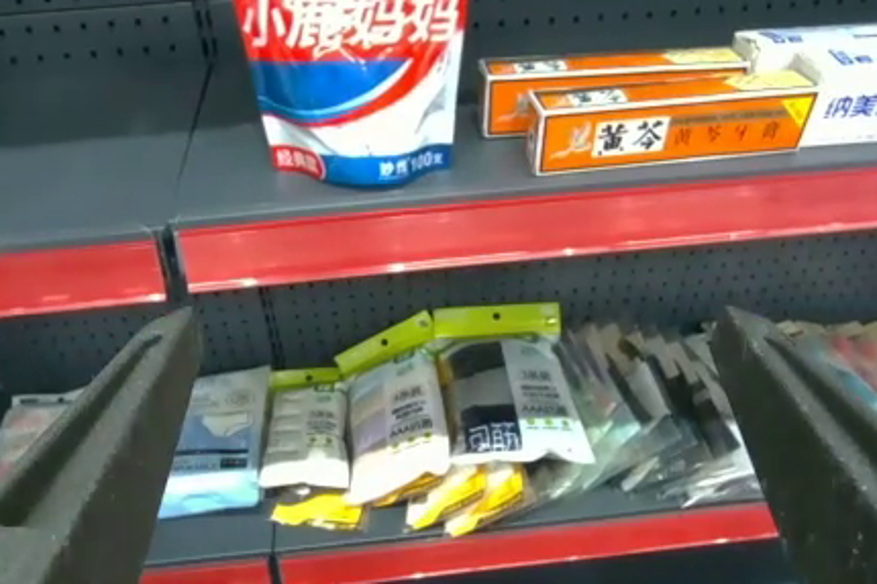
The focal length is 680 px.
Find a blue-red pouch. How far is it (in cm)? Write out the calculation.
Position in the image: (353, 78)
Edges: (255, 87), (457, 87)
Span in pixels = 457 − 255 = 202 px
Actual span ≈ 12.7 cm
Depth = focal length × actual span ÷ span in pixels = 680 × 12.7 ÷ 202 = 42.8 cm
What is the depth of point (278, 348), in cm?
86.1
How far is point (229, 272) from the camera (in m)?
0.42
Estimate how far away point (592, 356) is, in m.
0.85
